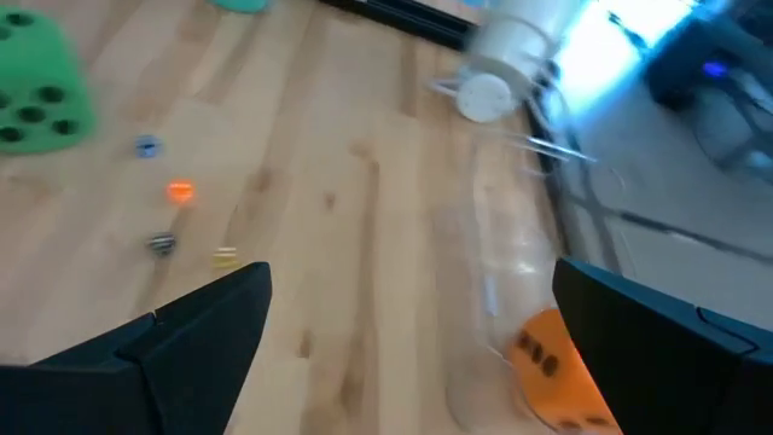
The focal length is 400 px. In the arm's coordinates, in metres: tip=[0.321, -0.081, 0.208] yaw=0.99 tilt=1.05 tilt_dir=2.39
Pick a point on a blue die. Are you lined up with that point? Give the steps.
Blue die: pixel (146, 144)
Spot straight below the gripper: (307, 425)
Error right in the picture ≈ -0.172 m
Error up in the picture ≈ 0.210 m
Picture right, in the arm's axes = (cos(yaw), sin(yaw)) = (cos(0.99), sin(0.99)) = (0.549, 0.836)
Picture up, in the arm's axes = (-sin(yaw), cos(yaw)) = (-0.836, 0.549)
Move = error right × picture right + error up × picture up = -0.172 × (0.549, 0.836) + 0.210 × (-0.836, 0.549) = (-0.270, -0.029) m
Target = tip + move = (0.321, -0.081) + (-0.270, -0.029) = (0.051, -0.110) m
Distance to move = √((-0.270)² + (-0.029)²) = 0.272 m
Lined up (within 0.02 m)? 0.272 ≥ 0.02, so no
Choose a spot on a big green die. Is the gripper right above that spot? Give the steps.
Big green die: pixel (46, 114)
Spot straight below the gripper: (307, 425)
Error right in the picture ≈ -0.231 m
Error up in the picture ≈ 0.189 m
Picture right, in the arm's axes = (cos(yaw), sin(yaw)) = (cos(0.99), sin(0.99)) = (0.549, 0.836)
Picture up, in the arm's axes = (-sin(yaw), cos(yaw)) = (-0.836, 0.549)
Move = error right × picture right + error up × picture up = -0.231 × (0.549, 0.836) + 0.189 × (-0.836, 0.549) = (-0.285, -0.089) m
Target = tip + move = (0.321, -0.081) + (-0.285, -0.089) = (0.036, -0.170) m
Distance to move = √((-0.285)² + (-0.089)²) = 0.299 m
Lined up (within 0.02 m)? 0.299 ≥ 0.02, so no
